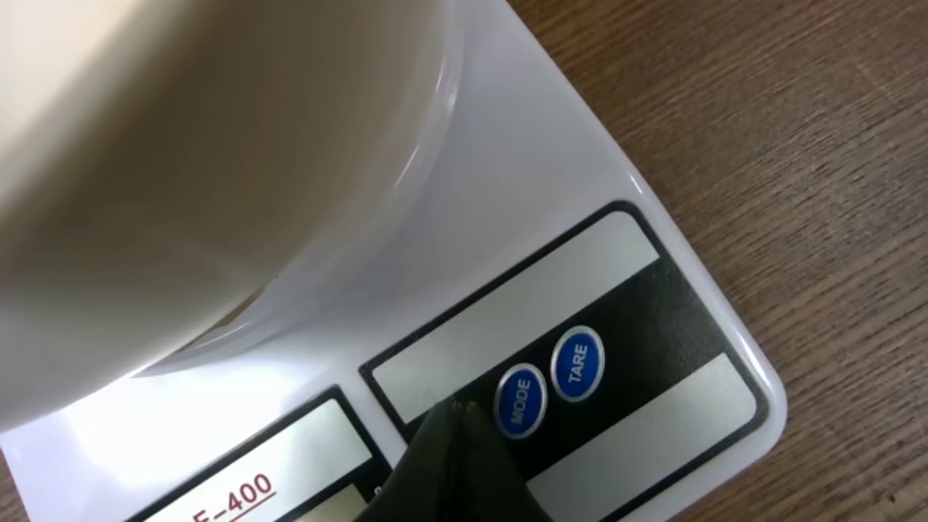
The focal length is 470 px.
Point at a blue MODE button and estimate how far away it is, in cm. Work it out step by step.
Location: (519, 403)
Edge pixels: (520, 364), (520, 438)
Size in the image = 438 - 364 = 74 px
Physical size ≈ 1.5 cm
Depth = focal length * physical size / size in the image = 470 * 1.5 / 74 = 9.5 cm
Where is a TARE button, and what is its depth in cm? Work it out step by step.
Location: (577, 360)
Edge pixels: (577, 326), (577, 400)
Size in the image = 400 - 326 = 74 px
Physical size ≈ 1.5 cm
Depth = focal length * physical size / size in the image = 470 * 1.5 / 74 = 9.5 cm
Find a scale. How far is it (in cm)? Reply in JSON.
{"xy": [537, 305], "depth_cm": 9.9}
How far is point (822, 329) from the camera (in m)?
0.112
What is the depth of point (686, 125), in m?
0.122
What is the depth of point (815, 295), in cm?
11.3
